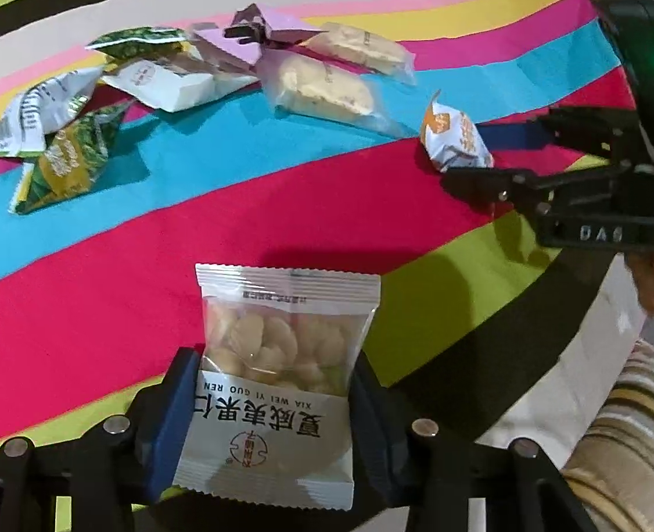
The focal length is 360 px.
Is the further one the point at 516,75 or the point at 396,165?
the point at 516,75

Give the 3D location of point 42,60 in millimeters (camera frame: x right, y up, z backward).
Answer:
(-198, 151, -165)

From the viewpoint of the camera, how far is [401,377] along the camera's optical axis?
5.64 inches

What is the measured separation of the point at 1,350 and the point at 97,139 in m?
0.100

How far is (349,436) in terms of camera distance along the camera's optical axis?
9.8 centimetres

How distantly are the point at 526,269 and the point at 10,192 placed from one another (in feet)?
0.948

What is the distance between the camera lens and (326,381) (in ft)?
0.332

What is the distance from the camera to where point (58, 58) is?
0.169 meters

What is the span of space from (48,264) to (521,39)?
45.1 cm

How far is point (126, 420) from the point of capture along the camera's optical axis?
6.8 centimetres

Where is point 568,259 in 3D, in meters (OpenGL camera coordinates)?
(0.173, 0.003, -0.213)

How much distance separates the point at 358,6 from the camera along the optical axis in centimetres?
27.8

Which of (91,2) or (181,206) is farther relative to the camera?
(91,2)

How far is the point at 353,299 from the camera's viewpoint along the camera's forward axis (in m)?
0.105

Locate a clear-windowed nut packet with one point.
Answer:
[279, 387]

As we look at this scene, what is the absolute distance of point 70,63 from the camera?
17.1cm

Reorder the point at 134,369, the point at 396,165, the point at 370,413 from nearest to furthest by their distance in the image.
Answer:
the point at 370,413 < the point at 134,369 < the point at 396,165

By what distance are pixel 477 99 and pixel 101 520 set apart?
33.5 centimetres
